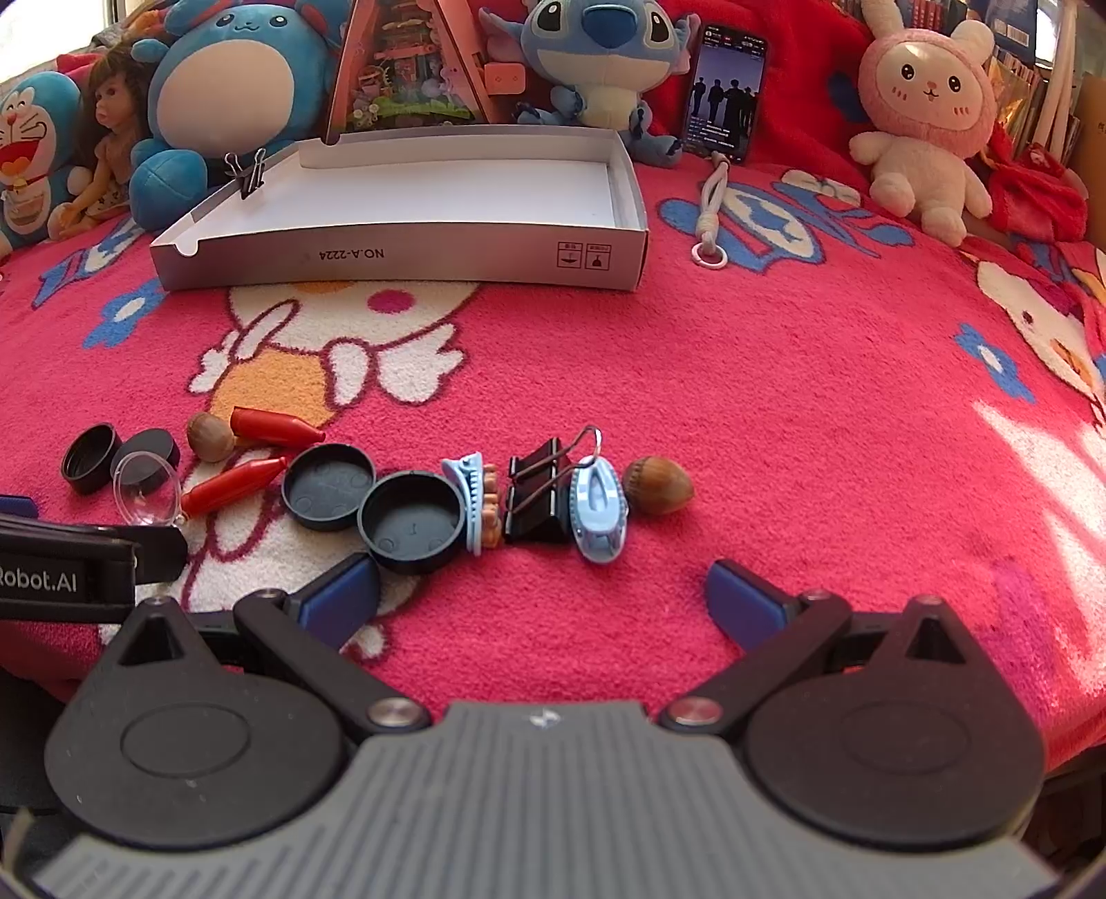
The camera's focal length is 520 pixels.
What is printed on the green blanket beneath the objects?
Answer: The blanket is pink, not green; it bears cartoon-like designs.
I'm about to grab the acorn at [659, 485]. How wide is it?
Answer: 0.021m.
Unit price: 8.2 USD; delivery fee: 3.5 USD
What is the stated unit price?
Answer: 8.2 USD
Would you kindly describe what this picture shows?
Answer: A robotic gripper faces a bright pink patterned blanket on which small items such as nuts, clips, dark round caps and red bottle-shaped pieces lie in front of a shallow tray, with plush toys and a doll behind.
